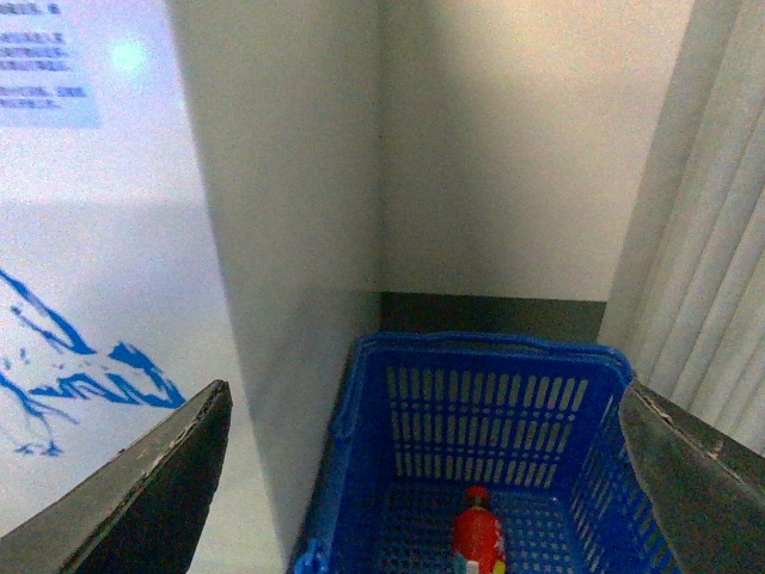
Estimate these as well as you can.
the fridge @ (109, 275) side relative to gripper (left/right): left
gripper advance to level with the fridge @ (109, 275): 0.12 m
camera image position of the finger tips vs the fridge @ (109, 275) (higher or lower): lower
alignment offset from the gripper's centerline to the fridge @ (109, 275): 0.14 m to the left, then 0.04 m down
